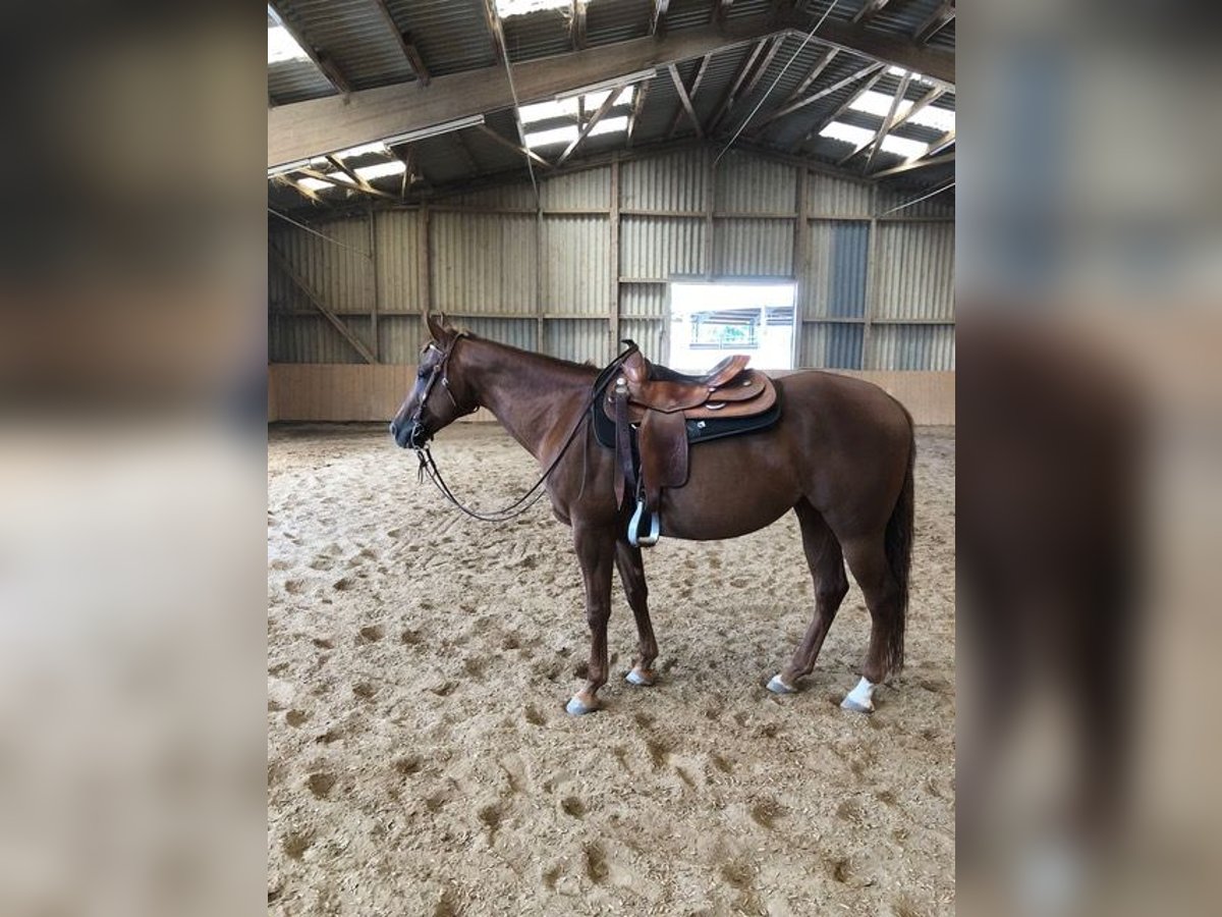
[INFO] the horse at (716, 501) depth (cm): 307.4
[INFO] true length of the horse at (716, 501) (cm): 217.0
